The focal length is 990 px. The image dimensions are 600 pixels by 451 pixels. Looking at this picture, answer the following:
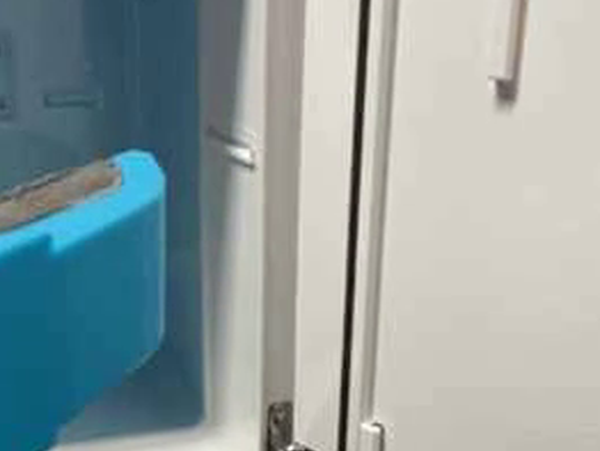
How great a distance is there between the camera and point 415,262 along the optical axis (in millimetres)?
379

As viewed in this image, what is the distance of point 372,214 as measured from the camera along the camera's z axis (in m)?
0.385

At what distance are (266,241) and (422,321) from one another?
76mm

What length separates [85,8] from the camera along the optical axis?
565 mm

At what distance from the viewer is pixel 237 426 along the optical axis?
47.2cm

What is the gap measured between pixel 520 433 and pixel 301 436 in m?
0.106

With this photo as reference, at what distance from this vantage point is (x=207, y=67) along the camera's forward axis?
0.465 meters

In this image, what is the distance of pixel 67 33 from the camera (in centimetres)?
56.5

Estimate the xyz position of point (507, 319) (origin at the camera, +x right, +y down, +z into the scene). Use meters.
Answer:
(0.071, 0.033, 0.355)

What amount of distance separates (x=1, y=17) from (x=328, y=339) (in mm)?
278

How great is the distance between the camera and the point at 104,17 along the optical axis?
56.9 centimetres

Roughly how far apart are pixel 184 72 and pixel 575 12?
0.227 metres

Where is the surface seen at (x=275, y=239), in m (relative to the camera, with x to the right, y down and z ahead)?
(-0.010, 0.006, 0.417)

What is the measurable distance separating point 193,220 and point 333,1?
0.159 metres

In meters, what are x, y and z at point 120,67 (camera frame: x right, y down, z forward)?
(-0.104, -0.091, 0.578)

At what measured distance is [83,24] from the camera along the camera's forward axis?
566 mm

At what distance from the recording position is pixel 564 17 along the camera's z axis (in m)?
0.326
